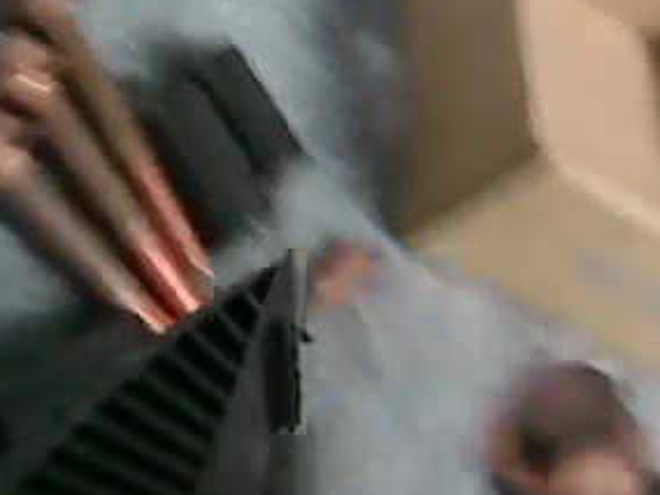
[request] Am I right that the surface at (398, 84) is closer to the camera than the surface at (240, 403), or not?
A. No
B. Yes
[reply] A
[request] Give me the range from the camera to the surface at (514, 140).
A. 0.339 m
B. 0.234 m
[reply] B
[request] Could you check which is nearer to the camera, the surface at (36, 63) or the surface at (347, 249)?
A. the surface at (347, 249)
B. the surface at (36, 63)
[reply] B
[request] Depth reading at the surface at (1, 435)?
A. 0.172 m
B. 0.086 m
C. 0.022 m
D. 0.043 m
[reply] A
[request] The surface at (219, 112) is how far from the camera?
A. 0.216 m
B. 0.152 m
[reply] A
